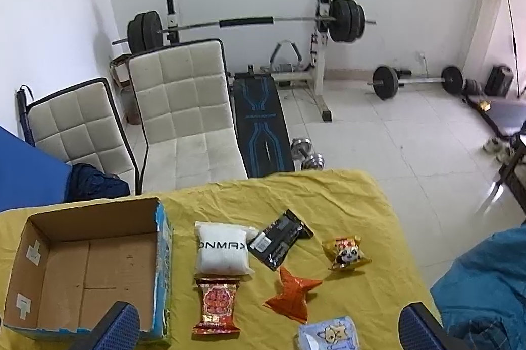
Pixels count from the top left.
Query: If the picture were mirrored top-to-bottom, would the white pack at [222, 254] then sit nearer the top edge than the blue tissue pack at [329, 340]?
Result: no
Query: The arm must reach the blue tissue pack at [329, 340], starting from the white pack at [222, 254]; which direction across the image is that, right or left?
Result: right
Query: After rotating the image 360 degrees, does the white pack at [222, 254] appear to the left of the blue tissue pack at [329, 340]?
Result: yes
